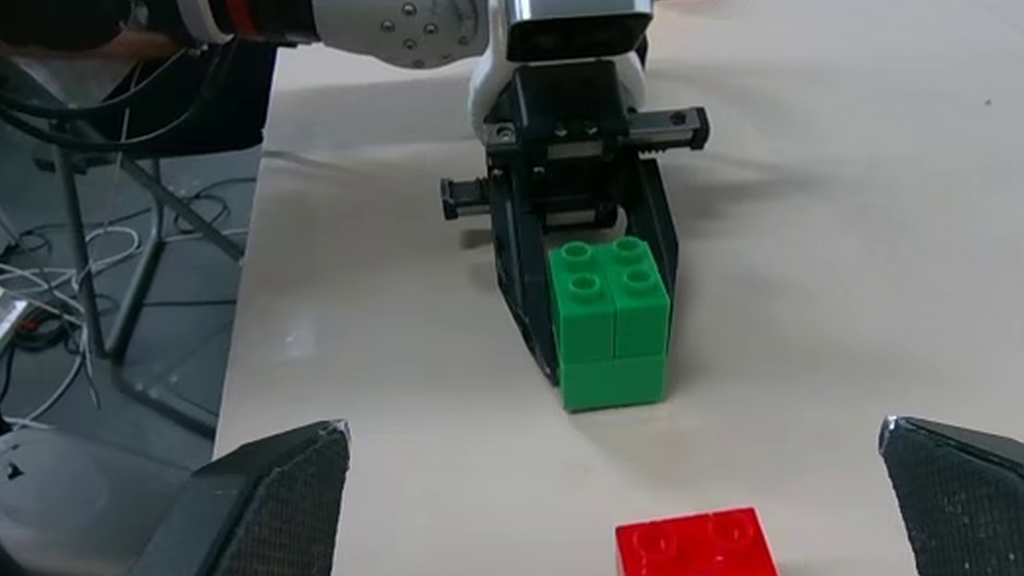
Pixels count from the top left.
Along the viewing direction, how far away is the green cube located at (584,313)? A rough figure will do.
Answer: About 21 cm
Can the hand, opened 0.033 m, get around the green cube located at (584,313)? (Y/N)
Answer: Y
